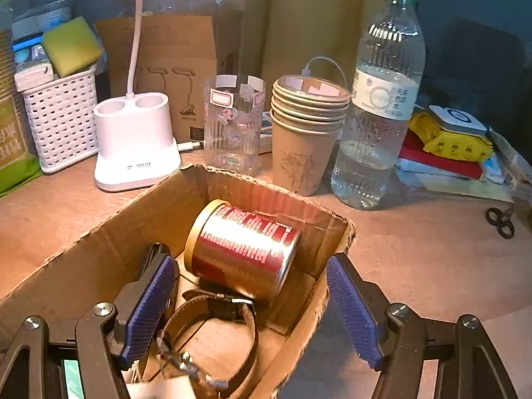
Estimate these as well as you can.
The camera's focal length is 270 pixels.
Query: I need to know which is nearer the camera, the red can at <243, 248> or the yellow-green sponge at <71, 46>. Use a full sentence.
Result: When the red can at <243, 248> and the yellow-green sponge at <71, 46> are compared by distance to the camera, the closer is the red can.
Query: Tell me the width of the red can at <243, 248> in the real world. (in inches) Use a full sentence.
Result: A grasp on the red can at <243, 248> requires a jaw opening of about 2.4 in.
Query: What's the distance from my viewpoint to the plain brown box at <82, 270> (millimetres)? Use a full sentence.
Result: Along the camera's viewing axis, the plain brown box at <82, 270> is 130 mm out.
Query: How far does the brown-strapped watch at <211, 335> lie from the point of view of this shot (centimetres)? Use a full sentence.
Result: Looking through the camera, the brown-strapped watch at <211, 335> is about 15.6 cm away.
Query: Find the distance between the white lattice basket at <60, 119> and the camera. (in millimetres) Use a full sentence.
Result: The range from the camera to the white lattice basket at <60, 119> is 248 mm.
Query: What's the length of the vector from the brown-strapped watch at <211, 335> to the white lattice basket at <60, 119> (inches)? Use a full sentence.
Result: Measured in 3D, the distance from the brown-strapped watch at <211, 335> to the white lattice basket at <60, 119> is 11.0 in.
